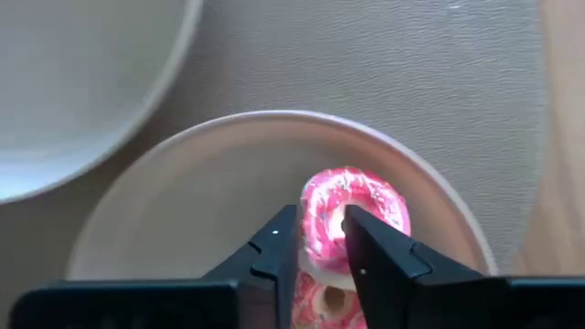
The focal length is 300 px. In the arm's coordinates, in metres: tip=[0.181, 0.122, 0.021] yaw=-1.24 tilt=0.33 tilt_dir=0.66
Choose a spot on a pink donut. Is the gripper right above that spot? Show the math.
Pink donut: at (374, 193)
Spot straight below the gripper: (327, 216)
Error right in the picture ≈ 0.017 m
Error up in the picture ≈ 0.009 m
Picture right, in the arm's axes = (cos(yaw), sin(yaw)) = (cos(-1.24), sin(-1.24)) = (0.325, -0.946)
Picture up, in the arm's axes = (-sin(yaw), cos(yaw)) = (0.946, 0.325)
Move = error right × picture right + error up × picture up = 0.017 × (0.325, -0.946) + 0.009 × (0.946, 0.325) = (0.014, -0.013) m
Target = tip + move = (0.181, 0.122) + (0.014, -0.013) = (0.195, 0.109) m
Distance to move = √(0.014² + (-0.013)²) = 0.019 m
Lined up (within 0.02 m)? 0.019 < 0.02, so yes
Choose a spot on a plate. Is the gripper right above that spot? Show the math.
Plate: at (183, 201)
Spot straight below the gripper: (327, 216)
Error right in the picture ≈ -0.063 m
Error up in the picture ≈ 0.002 m
Picture right, in the arm's axes = (cos(yaw), sin(yaw)) = (cos(-1.24), sin(-1.24)) = (0.325, -0.946)
Picture up, in the arm's axes = (-sin(yaw), cos(yaw)) = (0.946, 0.325)
Move = error right × picture right + error up × picture up = -0.063 × (0.325, -0.946) + 0.002 × (0.946, 0.325) = (-0.019, 0.060) m
Target = tip + move = (0.181, 0.122) + (-0.019, 0.060) = (0.162, 0.182) m
Distance to move = √((-0.019)² + 0.060²) = 0.063 m
Lined up (within 0.02 m)? 0.063 ≥ 0.02, so no
